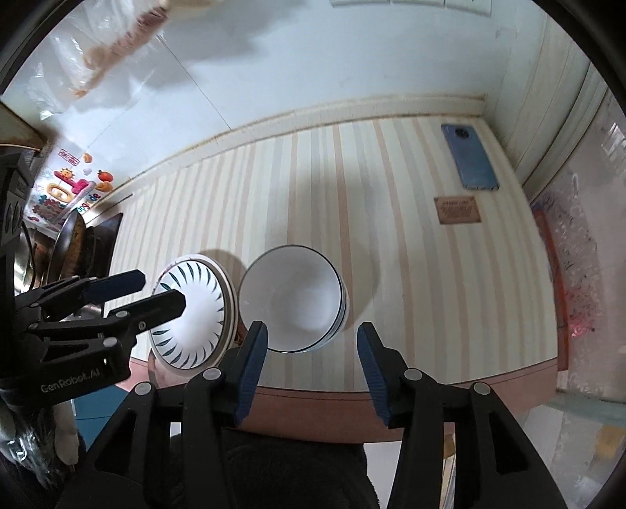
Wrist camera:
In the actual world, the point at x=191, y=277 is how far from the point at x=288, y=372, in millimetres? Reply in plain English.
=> The direct distance between the point at x=191, y=277 and the point at x=288, y=372 works out to 223 mm.
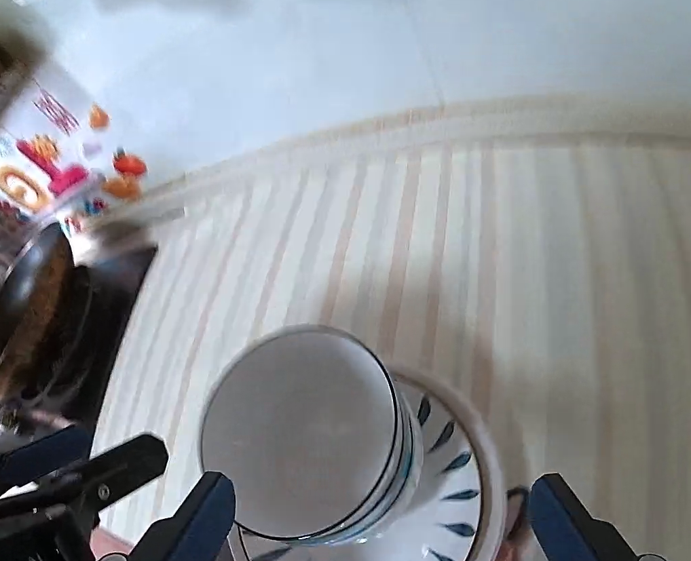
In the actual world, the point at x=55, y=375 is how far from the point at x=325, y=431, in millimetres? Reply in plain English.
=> The direct distance between the point at x=55, y=375 and the point at x=325, y=431 works out to 468 mm.
